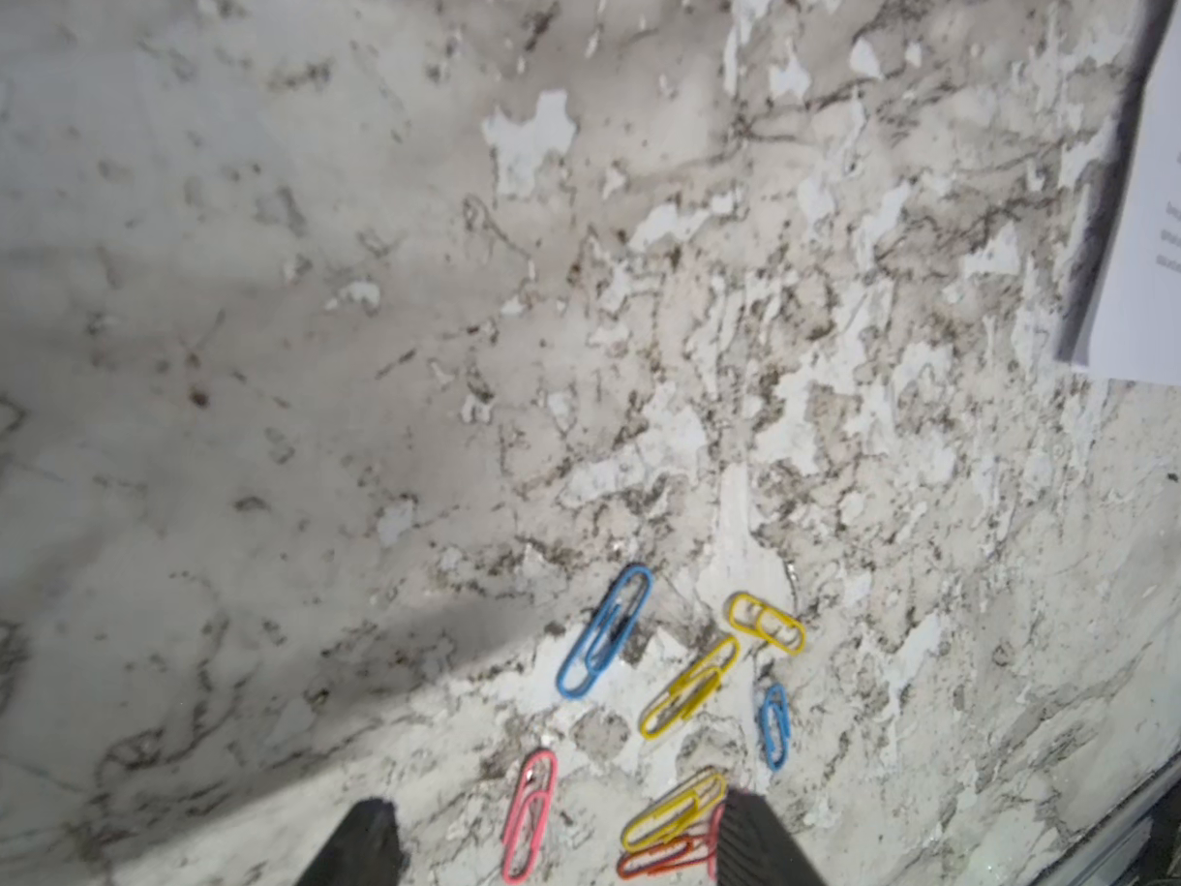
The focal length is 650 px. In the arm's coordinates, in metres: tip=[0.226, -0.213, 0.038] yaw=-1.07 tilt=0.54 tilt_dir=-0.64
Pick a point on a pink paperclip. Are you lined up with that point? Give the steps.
Pink paperclip: at (531, 796)
Where the gripper would land: (476, 727)
Offset right in the image ≈ 0.011 m
Offset up in the image ≈ -0.017 m
Image right, in the arm's axes = (cos(yaw), sin(yaw)) = (cos(-1.07), sin(-1.07)) = (0.480, -0.877)
Image up, in the arm's axes = (-sin(yaw), cos(yaw)) = (0.877, 0.480)
Move = offset right × image right + offset up × image up = 0.011 × (0.480, -0.877) + (-0.017) × (0.877, 0.480) = (-0.010, -0.018) m
Goal = tip + move = (0.226, -0.213) + (-0.010, -0.018) = (0.216, -0.231) m
Length of the move = √((-0.010)² + (-0.018)²) = 0.021 m
Lined up (within 0.02 m)? 0.021 ≥ 0.02, so no
